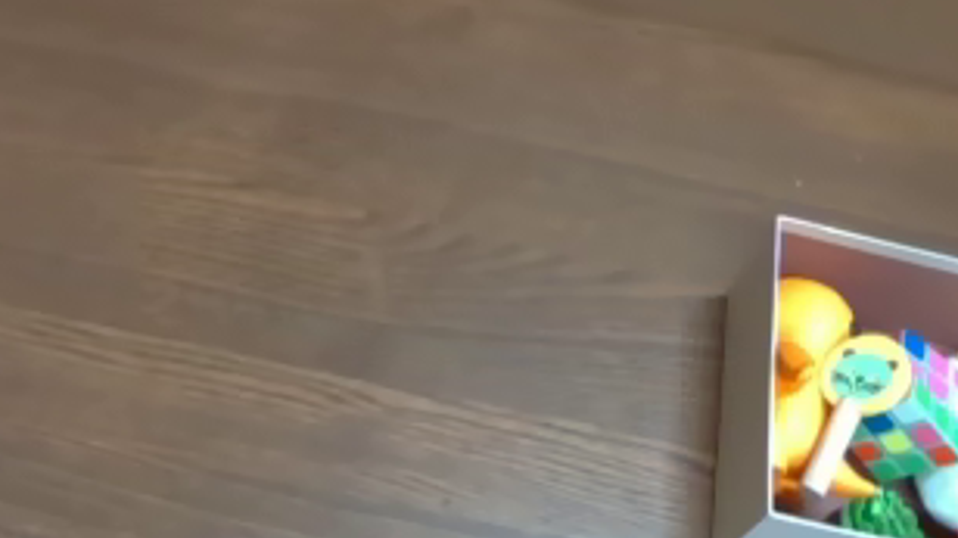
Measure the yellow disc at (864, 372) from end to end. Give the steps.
Real span ≈ 4.5 cm
Endpoints: (838, 346), (895, 403)
Apparent span = sqrt((895 - 838)^2 + (403 - 346)^2) = 81 px
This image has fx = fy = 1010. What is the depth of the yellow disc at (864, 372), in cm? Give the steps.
Distance = focal length * real span / apparent span = 1010 * 4.5 / 81 = 56.1 cm
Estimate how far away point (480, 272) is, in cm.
65.2
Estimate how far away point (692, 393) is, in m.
0.636
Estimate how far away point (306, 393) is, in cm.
58.7
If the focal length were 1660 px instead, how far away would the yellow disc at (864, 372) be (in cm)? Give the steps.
Distance = focal length * real span / apparent span = 1660 * 4.5 / 81 = 92.2 cm
